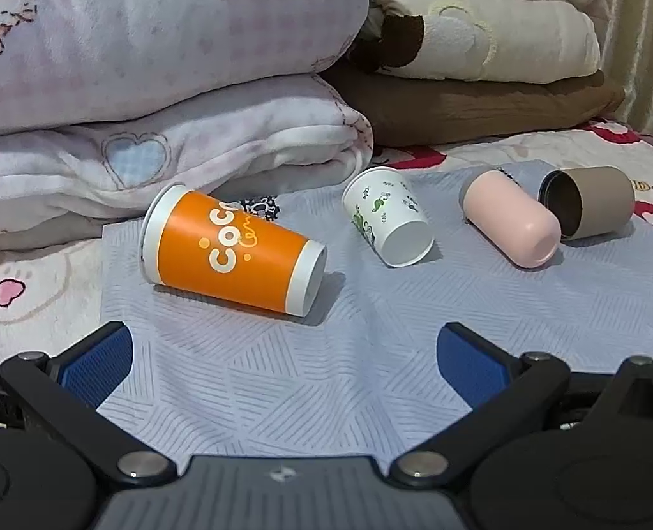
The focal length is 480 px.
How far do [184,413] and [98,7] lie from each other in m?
0.351

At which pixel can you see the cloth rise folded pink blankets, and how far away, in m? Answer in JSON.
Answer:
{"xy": [95, 75], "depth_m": 0.377}

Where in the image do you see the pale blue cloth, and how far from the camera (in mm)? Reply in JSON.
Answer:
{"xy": [339, 363], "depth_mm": 335}

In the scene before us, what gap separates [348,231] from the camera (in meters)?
0.481

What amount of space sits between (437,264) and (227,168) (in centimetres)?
23.1

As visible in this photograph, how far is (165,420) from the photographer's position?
0.286 metres

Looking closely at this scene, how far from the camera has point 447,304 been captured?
398 mm

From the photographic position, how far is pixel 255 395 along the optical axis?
0.313 meters

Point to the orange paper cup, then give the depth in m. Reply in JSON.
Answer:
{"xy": [232, 257], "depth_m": 0.348}

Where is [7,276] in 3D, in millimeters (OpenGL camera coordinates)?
(-320, -19, -402)

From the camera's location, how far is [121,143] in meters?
0.448

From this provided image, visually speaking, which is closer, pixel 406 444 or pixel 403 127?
pixel 406 444

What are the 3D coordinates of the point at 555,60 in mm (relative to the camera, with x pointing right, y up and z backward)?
(415, 345, -715)

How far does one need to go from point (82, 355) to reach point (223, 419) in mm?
205

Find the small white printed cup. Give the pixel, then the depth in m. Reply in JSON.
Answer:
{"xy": [388, 223], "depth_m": 0.416}

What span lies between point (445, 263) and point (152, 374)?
0.921 ft

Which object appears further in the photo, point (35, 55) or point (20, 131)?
point (20, 131)

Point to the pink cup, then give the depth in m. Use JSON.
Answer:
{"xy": [510, 215], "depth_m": 0.437}

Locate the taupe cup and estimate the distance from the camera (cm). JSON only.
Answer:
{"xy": [590, 200], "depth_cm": 44.2}

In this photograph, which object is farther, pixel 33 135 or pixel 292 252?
pixel 33 135

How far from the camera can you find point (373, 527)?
5.3cm

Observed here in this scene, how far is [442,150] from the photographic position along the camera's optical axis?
2.405ft

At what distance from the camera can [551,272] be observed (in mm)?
438
